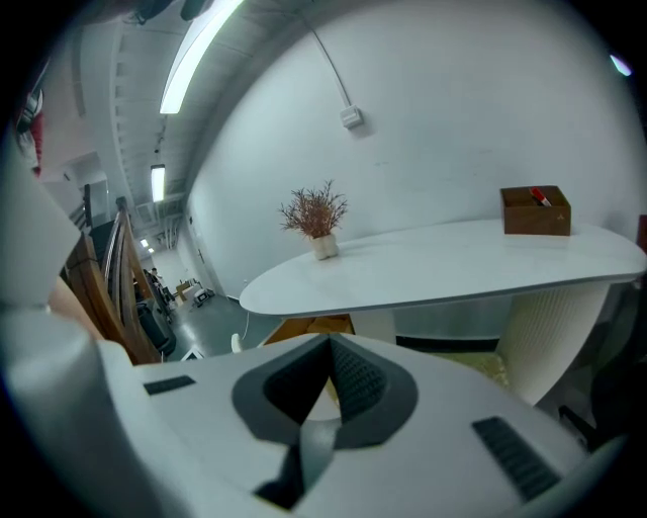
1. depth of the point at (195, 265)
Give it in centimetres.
367.0cm.
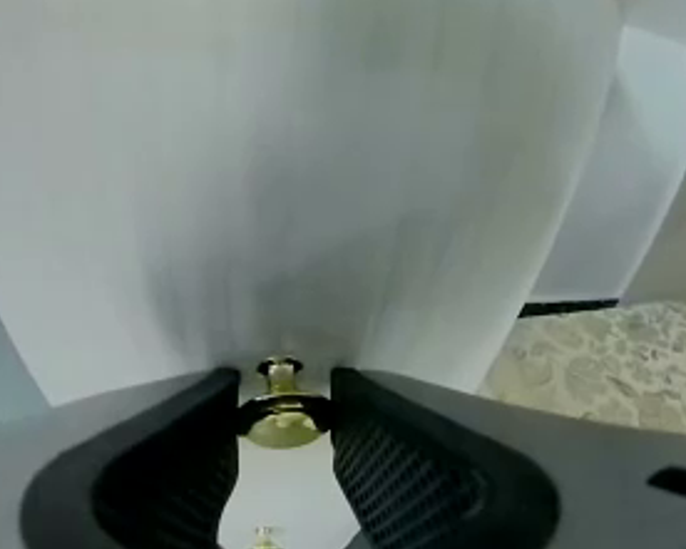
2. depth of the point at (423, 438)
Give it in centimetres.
7.7cm.
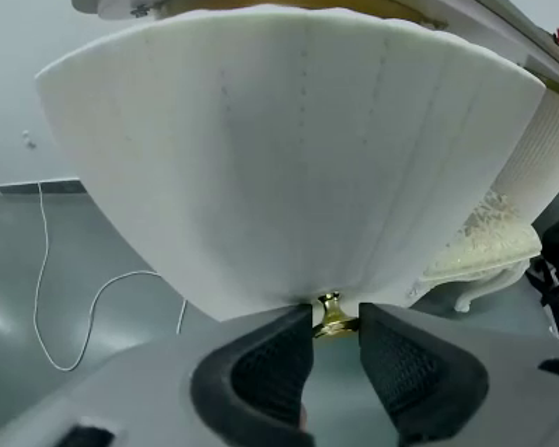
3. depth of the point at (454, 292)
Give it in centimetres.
60.9cm.
